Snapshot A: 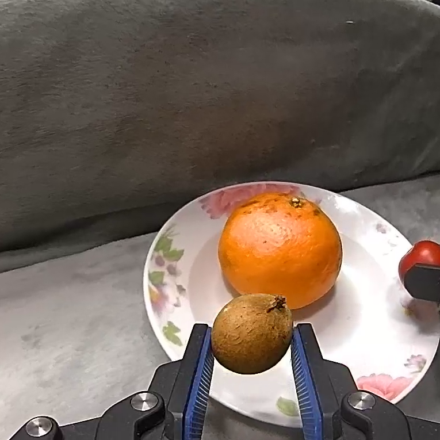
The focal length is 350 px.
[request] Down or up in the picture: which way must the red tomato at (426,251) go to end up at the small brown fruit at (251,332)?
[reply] Down.
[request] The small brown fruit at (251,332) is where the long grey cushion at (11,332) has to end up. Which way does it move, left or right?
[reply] Right.
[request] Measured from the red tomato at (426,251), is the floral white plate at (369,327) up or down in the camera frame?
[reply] Down.
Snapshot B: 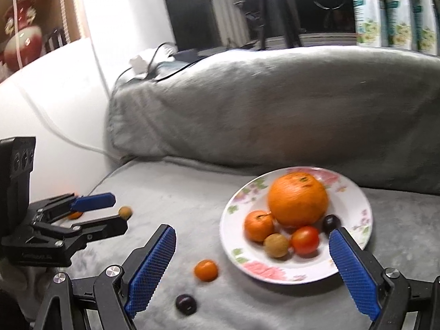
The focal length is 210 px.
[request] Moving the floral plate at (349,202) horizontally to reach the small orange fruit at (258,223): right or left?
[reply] Left.
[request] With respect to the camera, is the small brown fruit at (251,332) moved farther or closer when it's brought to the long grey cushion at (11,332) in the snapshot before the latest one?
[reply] Farther.
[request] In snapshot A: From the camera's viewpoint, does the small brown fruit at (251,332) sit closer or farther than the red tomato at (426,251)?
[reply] Closer.
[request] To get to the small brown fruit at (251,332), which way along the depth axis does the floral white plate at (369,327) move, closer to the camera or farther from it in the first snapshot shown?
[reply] Closer.
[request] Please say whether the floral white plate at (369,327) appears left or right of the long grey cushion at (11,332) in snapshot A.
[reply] Right.
